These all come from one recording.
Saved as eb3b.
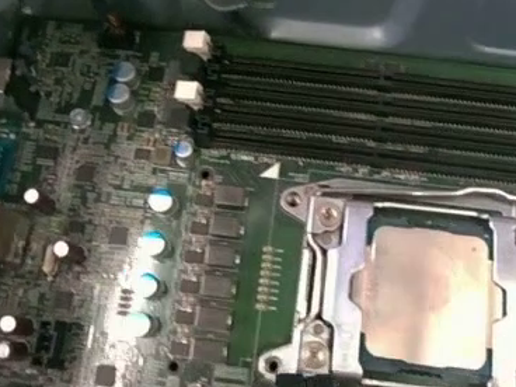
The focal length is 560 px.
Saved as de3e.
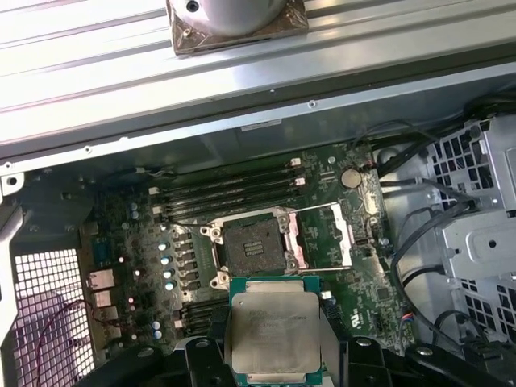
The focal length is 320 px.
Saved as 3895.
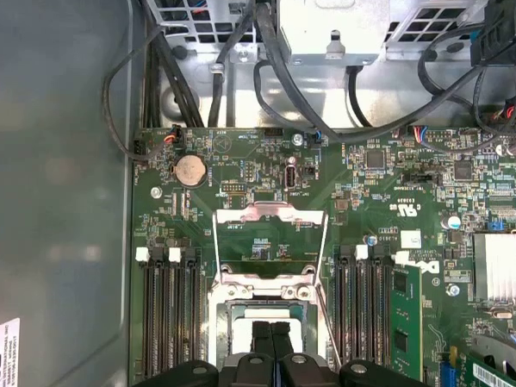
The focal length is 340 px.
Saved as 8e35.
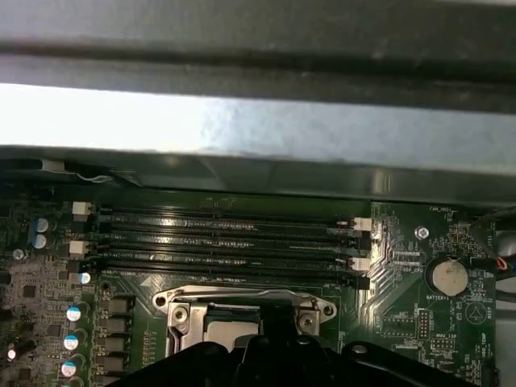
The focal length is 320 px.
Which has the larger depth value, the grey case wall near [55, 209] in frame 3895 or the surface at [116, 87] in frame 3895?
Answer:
The surface at [116, 87] in frame 3895
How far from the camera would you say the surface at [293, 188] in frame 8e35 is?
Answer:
0.169 m
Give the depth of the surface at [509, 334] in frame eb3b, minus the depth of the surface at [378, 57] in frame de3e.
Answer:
-0.185 m
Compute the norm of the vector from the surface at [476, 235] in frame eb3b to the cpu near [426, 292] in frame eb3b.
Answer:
0.028 m
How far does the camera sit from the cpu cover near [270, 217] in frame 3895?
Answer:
0.226 m
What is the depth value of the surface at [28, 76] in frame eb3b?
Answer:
0.211 m
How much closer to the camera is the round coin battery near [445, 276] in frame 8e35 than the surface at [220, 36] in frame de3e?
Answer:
0.190 m
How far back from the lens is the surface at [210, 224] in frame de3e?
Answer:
0.334 m
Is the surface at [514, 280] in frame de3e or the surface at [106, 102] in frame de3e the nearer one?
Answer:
The surface at [106, 102] in frame de3e
